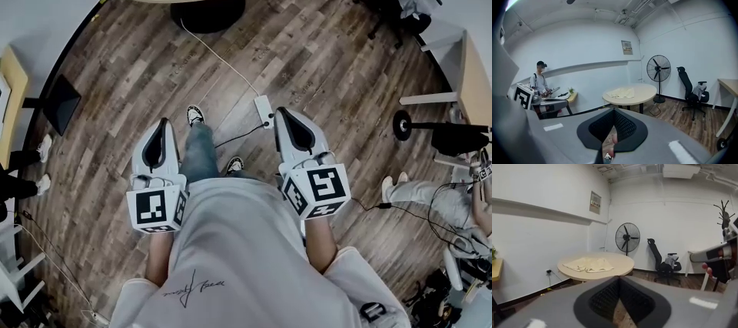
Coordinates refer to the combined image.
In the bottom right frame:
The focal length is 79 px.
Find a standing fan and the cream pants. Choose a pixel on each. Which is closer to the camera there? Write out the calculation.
Standing fan: at (628, 239), depth: about 195.4 cm
Cream pants: at (589, 263), depth: about 80.9 cm
Depths: 80.9 < 195.4
Closer to the camera: cream pants
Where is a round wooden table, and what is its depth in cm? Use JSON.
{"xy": [624, 262], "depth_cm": 94.9}
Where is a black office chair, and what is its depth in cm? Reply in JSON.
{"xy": [655, 253], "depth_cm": 166.6}
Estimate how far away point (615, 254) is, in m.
1.277
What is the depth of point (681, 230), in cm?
179.1
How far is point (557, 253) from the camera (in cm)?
117.7
